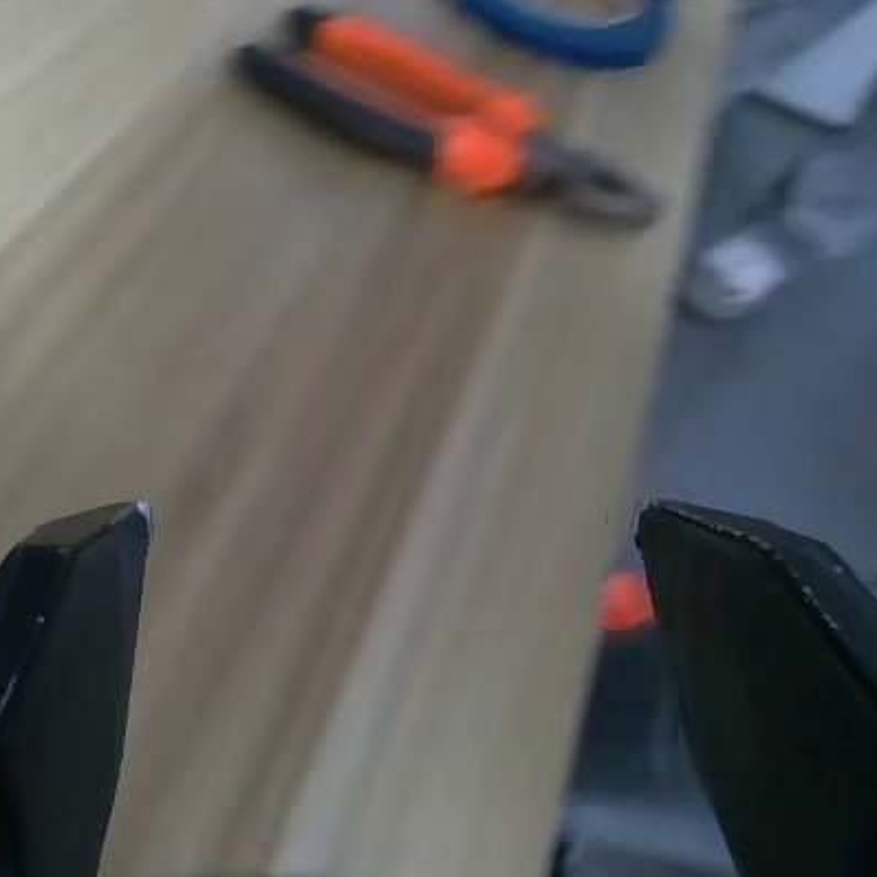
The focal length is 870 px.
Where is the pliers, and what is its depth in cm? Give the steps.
Pixel: (358, 78)
Opposite edges: (285, 43), (651, 220)
Apparent size = sqrt((651 - 285)**2 + (220 - 43)**2) = 407 px
Actual size ~ 15.3 cm
Distance = focal length * actual size / apparent size = 870 * 15.3 / 407 = 32.7 cm
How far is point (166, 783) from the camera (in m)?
0.18
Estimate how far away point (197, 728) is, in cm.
18.7
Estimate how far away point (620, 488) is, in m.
0.25
